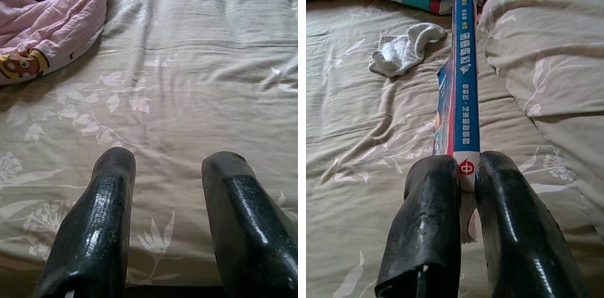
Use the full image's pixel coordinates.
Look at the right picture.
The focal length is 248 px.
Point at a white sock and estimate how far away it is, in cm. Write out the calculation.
Location: (403, 48)
Opposite edges: (371, 71), (435, 25)
Apparent size = √((435 − 371)² + (71 − 25)²) = 79 px
True size ≈ 20.7 cm
Depth = focal length × true size ÷ apparent size = 248 × 20.7 ÷ 79 = 65.0 cm
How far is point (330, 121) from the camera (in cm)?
52.2
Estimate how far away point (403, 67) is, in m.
0.58
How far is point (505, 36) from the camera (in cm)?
49.1
